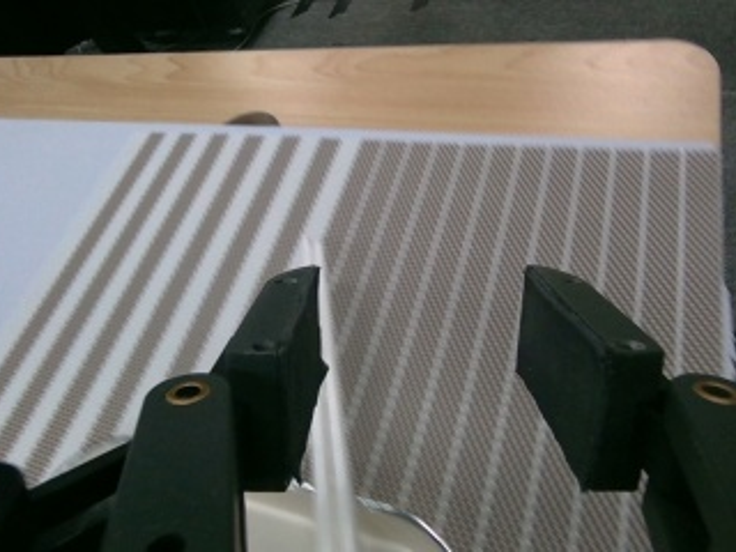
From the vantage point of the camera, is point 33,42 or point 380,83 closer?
point 380,83

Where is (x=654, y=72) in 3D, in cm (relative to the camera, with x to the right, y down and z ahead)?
(14.5, -10.3, 24.7)

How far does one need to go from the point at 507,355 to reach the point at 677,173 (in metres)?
0.101

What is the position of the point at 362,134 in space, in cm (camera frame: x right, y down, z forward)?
(-0.3, -7.0, 24.9)

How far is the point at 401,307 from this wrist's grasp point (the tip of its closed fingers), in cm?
8.3

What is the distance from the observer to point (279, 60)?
33.8 cm

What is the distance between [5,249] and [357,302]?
0.211m

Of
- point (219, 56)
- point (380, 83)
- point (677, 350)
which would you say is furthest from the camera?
point (219, 56)

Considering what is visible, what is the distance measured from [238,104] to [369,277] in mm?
184

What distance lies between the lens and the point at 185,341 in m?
0.214

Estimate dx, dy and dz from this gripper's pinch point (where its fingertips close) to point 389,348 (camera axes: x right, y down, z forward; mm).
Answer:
(-3, 21, 75)

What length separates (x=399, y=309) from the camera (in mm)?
195

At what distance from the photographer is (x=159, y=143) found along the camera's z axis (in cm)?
28.9

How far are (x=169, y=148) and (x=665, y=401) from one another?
0.280m

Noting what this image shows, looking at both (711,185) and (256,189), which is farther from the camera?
(256,189)

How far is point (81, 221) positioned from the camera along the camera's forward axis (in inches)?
10.72

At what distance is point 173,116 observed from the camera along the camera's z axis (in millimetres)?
338

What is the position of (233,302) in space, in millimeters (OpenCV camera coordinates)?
(-58, 11, 217)

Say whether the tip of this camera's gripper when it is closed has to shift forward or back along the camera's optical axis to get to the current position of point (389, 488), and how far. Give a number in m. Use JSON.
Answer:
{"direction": "forward", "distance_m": 0.050}

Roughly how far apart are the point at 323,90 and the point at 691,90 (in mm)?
199

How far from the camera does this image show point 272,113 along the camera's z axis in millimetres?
311

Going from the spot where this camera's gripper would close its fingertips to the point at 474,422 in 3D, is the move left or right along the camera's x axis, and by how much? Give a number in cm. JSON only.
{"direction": "right", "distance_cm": 2.4}

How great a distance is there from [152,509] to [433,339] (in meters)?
0.143

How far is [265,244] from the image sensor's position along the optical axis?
0.229 metres

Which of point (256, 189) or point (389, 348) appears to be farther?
point (256, 189)

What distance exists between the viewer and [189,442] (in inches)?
2.27

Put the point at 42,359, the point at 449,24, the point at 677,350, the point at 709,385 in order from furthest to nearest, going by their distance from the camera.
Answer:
1. the point at 449,24
2. the point at 42,359
3. the point at 677,350
4. the point at 709,385
